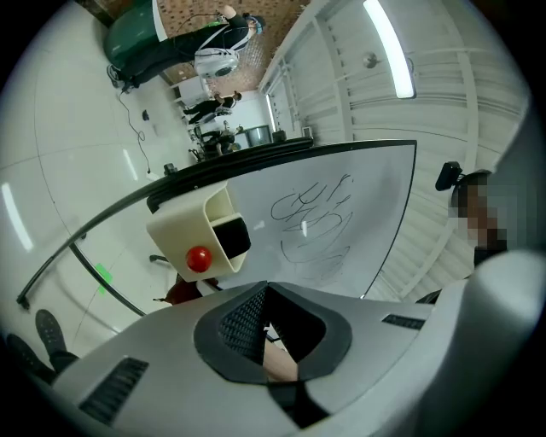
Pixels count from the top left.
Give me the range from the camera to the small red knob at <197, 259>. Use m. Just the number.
0.137

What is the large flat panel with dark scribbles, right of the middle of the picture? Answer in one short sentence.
It is a whiteboard with marker writing on it.

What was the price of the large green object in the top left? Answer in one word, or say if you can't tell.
Unknown

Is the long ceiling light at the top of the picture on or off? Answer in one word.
On

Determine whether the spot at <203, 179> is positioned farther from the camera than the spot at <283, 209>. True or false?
false

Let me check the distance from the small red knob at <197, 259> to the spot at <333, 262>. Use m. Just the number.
0.443

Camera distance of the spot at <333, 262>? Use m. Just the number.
0.427

